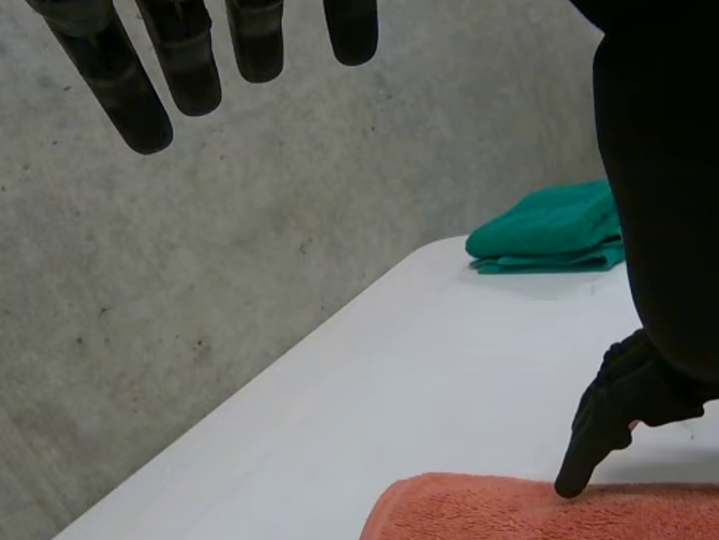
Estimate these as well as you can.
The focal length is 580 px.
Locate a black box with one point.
I don't see the black box anywhere in the frame.
Is the point at [543, 341] nearer the camera than the point at [421, 94] is? (Y/N)
Y
folded green cloth visible? (Y/N)
Y
